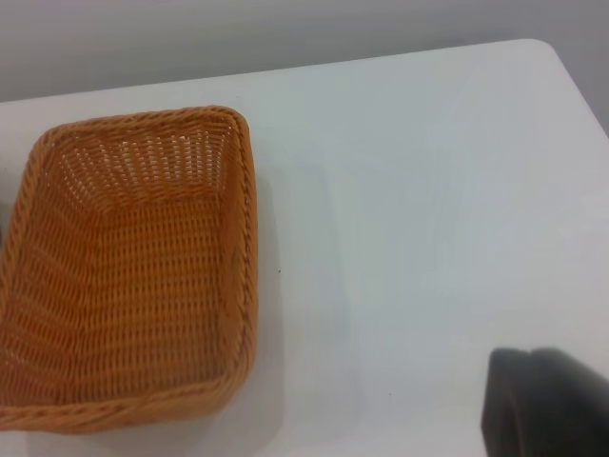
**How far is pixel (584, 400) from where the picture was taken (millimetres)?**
Approximately 112 millimetres.

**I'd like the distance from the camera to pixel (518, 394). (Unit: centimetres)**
Pixel (518, 394) sits about 10.0 centimetres away.

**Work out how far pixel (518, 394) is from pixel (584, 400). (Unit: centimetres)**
Close to 2.1 centimetres.

